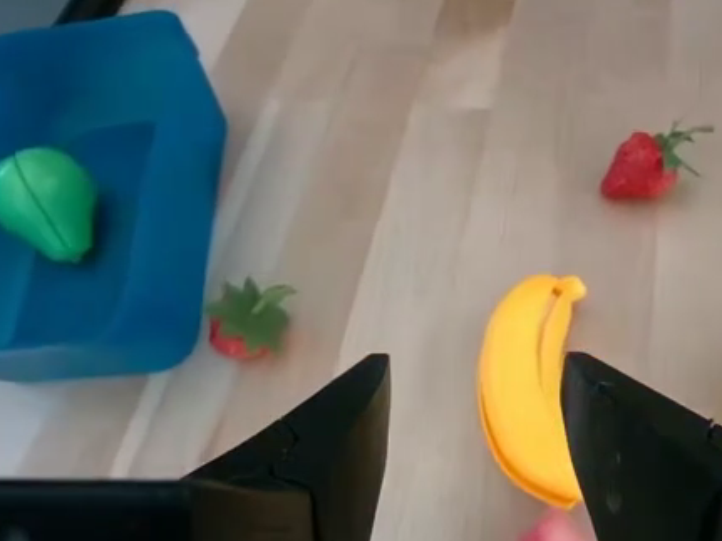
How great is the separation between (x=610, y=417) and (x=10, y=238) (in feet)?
1.097

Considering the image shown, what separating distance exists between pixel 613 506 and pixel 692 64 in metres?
0.299

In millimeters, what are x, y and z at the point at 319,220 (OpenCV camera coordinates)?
(-21, -27, 298)

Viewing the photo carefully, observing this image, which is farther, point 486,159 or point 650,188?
point 486,159

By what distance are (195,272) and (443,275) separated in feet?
0.410

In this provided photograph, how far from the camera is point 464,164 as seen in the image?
0.959 ft

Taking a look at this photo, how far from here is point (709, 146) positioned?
10.34 inches

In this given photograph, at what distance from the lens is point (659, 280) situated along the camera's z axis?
239mm

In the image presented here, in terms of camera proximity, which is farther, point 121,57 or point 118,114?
point 118,114

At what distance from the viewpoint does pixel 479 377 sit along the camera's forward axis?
0.220m

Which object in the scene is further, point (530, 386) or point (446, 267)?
point (446, 267)

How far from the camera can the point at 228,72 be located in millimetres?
367

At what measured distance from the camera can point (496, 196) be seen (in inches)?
10.99

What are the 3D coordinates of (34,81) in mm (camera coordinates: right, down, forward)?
(-185, -108, 333)

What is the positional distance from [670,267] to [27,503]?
0.865 ft

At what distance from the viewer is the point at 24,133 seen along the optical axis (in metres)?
0.337

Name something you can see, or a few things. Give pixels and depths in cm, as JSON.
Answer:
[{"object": "banana", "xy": [531, 391], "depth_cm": 20.1}]

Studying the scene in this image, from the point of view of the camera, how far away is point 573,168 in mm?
275
